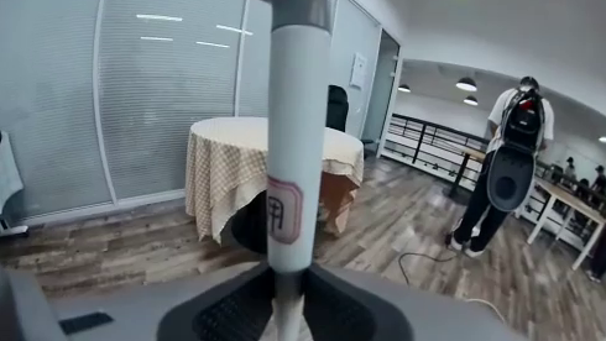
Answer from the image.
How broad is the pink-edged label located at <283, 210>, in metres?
0.016 metres.
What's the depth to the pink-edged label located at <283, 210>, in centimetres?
7.9 centimetres.
